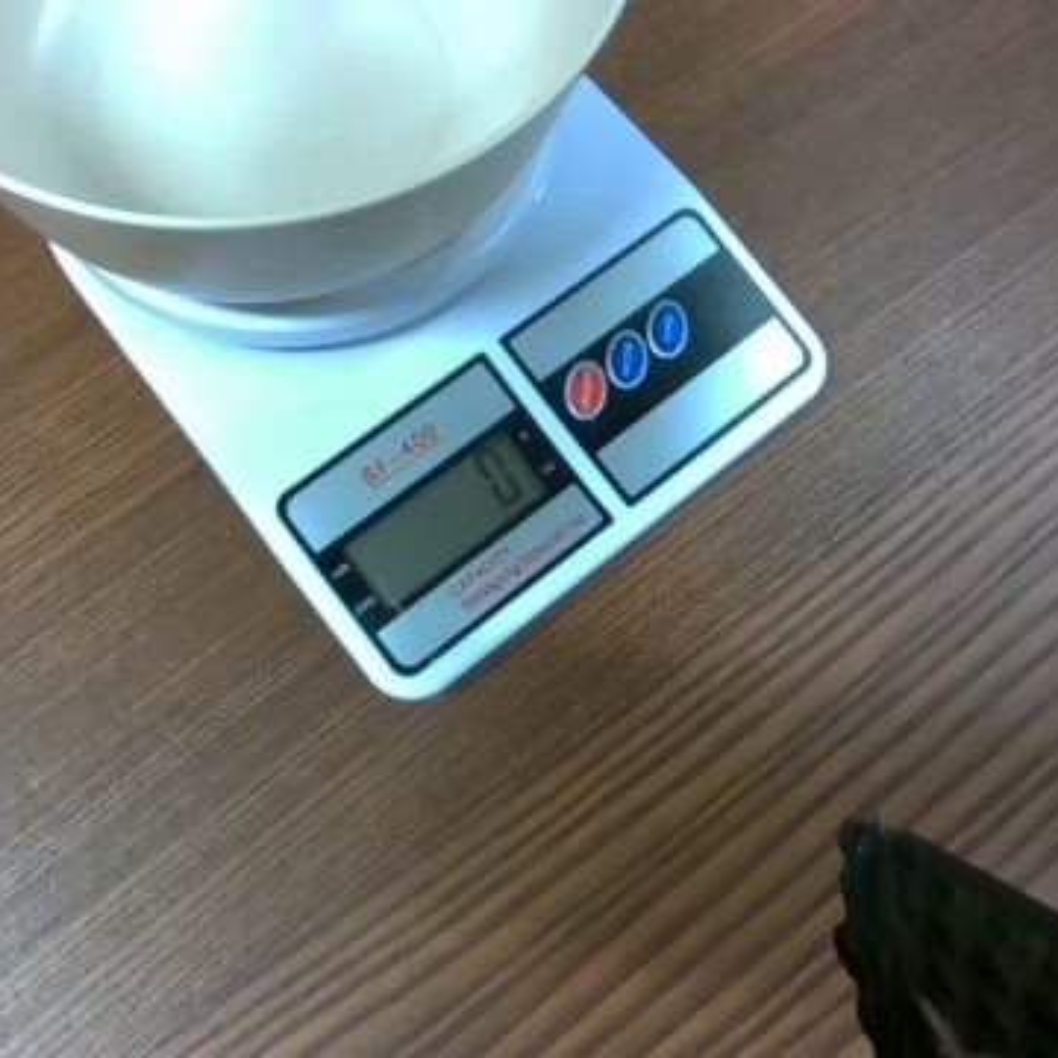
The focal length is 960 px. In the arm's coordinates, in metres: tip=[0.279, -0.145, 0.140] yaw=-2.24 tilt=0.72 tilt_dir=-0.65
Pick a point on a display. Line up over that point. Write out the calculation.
Display: pixel (489, 486)
Going straight down, the gripper lands at: (420, 820)
Gap right in the picture: about 0.017 m
Gap up in the picture: about 0.083 m
Picture right, in the arm's axes = (cos(yaw), sin(yaw)) = (cos(-2.24), sin(-2.24)) = (-0.620, -0.784)
Picture up, in the arm's axes = (-sin(yaw), cos(yaw)) = (0.784, -0.620)
Move = gap right * picture right + gap up * picture up = 0.017 * (-0.620, -0.784) + 0.083 * (0.784, -0.620) = (0.055, -0.065) m
New position = tip + move = (0.279, -0.145) + (0.055, -0.065) = (0.334, -0.210) m
Distance to move = sqrt(0.055^2 + (-0.065)^2) = 0.085 m
Lined up before the move (within 0.02 m)? 0.085 >= 0.02, so no
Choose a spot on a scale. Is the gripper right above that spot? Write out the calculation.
Scale: pixel (509, 398)
Going straight down, the gripper lands at: (420, 820)
Gap right in the picture: about 0.023 m
Gap up in the picture: about 0.106 m
Picture right, in the arm's axes = (cos(yaw), sin(yaw)) = (cos(-2.24), sin(-2.24)) = (-0.620, -0.784)
Picture up, in the arm's axes = (-sin(yaw), cos(yaw)) = (0.784, -0.620)
Move = gap right * picture right + gap up * picture up = 0.023 * (-0.620, -0.784) + 0.106 * (0.784, -0.620) = (0.069, -0.084) m
New position = tip + move = (0.279, -0.145) + (0.069, -0.084) = (0.348, -0.229) m
Distance to move = sqrt(0.069^2 + (-0.084)^2) = 0.109 m
Lined up (within 0.02 m)? 0.109 >= 0.02, so no
